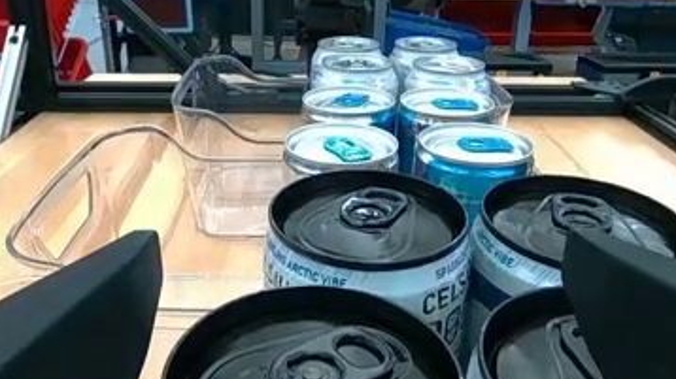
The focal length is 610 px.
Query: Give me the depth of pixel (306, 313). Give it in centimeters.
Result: 13.8
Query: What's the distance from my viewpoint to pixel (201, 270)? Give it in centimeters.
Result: 42.4
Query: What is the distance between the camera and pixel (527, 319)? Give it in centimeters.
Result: 14.4
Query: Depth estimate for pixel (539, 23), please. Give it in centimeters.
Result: 377.2
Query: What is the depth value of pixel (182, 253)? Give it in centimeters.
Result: 44.1
